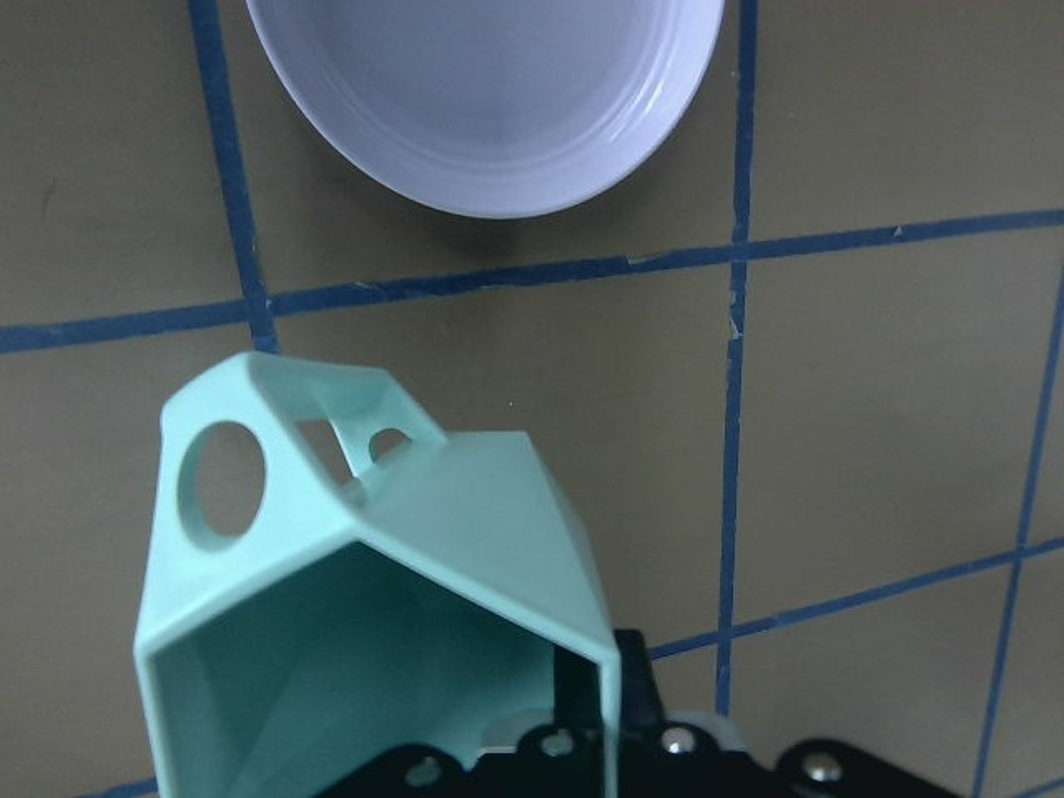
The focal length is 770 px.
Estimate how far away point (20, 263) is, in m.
0.30
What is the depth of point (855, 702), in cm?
54.8
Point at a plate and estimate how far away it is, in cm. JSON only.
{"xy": [489, 108], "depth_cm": 33.7}
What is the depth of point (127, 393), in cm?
33.2
